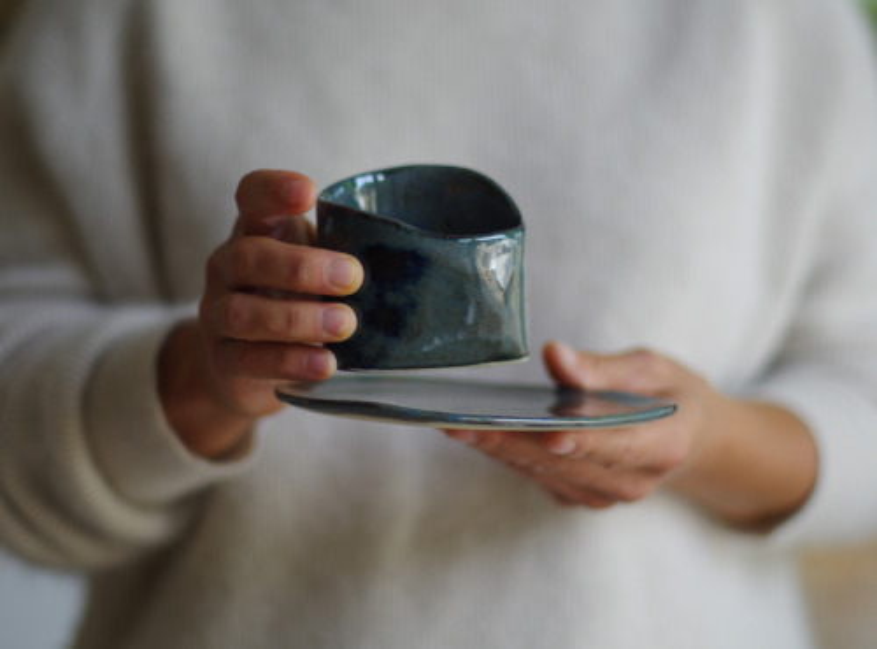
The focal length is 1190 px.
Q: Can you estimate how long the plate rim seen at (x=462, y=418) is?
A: 14.3 centimetres
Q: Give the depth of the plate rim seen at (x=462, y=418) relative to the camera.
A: 42.5 centimetres
